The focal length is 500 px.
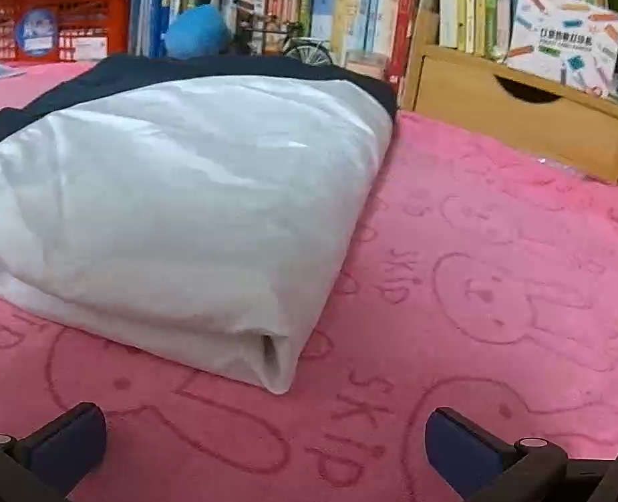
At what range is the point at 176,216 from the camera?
19.2cm

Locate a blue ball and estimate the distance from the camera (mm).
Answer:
(196, 30), 538 mm

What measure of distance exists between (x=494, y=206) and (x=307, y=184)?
0.183 m

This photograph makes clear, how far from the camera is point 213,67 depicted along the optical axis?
0.351 meters

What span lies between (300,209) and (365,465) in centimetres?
10.6

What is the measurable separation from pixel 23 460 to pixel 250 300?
3.54 inches

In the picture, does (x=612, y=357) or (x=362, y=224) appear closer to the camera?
(x=612, y=357)

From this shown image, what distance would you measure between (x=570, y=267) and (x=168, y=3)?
0.545 metres

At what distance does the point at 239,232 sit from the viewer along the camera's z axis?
187mm

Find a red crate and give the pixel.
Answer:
(50,19)

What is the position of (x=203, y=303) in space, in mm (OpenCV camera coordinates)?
(-34, 17, 159)

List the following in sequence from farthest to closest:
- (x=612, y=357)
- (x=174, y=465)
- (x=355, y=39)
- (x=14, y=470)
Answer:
(x=355, y=39), (x=612, y=357), (x=174, y=465), (x=14, y=470)

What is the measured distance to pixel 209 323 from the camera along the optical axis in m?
0.159

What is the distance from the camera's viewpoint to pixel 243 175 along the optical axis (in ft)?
0.739

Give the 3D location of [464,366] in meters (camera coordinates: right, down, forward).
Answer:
(0.064, 0.046, 0.194)

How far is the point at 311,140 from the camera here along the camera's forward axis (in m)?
0.270

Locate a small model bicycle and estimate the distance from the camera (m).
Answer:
[290, 31], 0.571 m

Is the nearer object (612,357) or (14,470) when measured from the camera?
(14,470)

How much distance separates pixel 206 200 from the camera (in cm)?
20.3

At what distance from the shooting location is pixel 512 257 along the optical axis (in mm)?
285
